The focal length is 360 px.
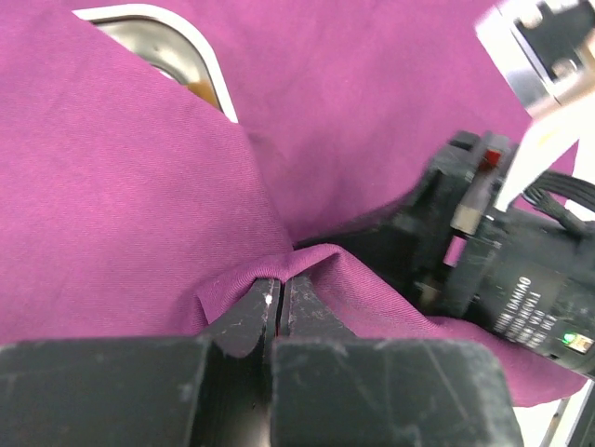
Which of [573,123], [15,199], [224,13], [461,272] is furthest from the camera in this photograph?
[224,13]

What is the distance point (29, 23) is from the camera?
163 mm

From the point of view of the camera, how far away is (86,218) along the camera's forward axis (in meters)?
0.167

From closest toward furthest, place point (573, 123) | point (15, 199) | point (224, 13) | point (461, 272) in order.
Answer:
point (573, 123), point (461, 272), point (15, 199), point (224, 13)

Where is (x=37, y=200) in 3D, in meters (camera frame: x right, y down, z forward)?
(-0.118, -0.013, 0.162)

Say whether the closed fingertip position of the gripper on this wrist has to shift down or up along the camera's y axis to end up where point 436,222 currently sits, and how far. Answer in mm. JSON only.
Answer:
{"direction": "up", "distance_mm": 19}

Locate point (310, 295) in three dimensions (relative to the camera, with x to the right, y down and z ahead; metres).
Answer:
(0.003, 0.019, 0.104)

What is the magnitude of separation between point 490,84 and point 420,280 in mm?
246

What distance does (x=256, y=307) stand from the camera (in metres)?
0.095

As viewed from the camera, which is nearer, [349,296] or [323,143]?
[349,296]

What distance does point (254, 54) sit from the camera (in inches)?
8.70

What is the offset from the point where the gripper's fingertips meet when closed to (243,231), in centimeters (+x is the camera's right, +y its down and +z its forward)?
(-2.2, -1.5, 2.7)

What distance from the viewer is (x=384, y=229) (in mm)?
163

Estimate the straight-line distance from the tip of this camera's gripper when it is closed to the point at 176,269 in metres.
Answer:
0.059

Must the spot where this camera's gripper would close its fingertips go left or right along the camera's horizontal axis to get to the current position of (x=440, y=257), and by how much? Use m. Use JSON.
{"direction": "right", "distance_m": 0.065}

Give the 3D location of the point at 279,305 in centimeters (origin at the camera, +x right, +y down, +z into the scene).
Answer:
(-0.6, 2.1, 10.0)

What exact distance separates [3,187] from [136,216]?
0.057 m

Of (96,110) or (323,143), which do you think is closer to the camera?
(96,110)

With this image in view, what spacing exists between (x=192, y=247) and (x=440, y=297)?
0.113m

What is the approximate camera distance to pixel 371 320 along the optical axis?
134 millimetres

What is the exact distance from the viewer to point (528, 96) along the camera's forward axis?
0.119 meters

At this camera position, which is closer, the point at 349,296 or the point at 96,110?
the point at 349,296

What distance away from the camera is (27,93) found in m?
0.160

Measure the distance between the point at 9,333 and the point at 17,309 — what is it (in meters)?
0.011

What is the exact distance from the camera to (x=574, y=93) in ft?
0.368

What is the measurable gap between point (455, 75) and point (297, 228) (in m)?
0.191

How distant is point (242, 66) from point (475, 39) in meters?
0.215
